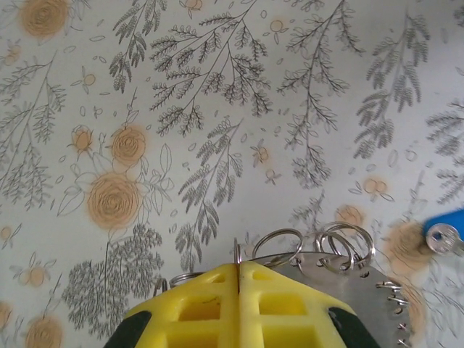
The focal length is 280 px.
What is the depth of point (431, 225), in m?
0.170
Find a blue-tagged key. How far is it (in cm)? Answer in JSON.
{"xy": [444, 231], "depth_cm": 16.7}
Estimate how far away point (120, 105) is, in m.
0.212
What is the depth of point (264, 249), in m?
0.183
